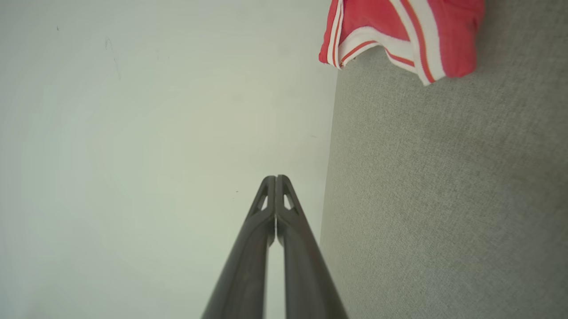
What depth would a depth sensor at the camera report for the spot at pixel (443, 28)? 4.7 in
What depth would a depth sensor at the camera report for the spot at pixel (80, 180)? 19.2 in
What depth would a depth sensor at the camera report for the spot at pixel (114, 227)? 20.8 in
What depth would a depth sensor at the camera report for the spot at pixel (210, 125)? 18.6 in
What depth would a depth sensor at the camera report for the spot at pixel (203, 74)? 17.4 in
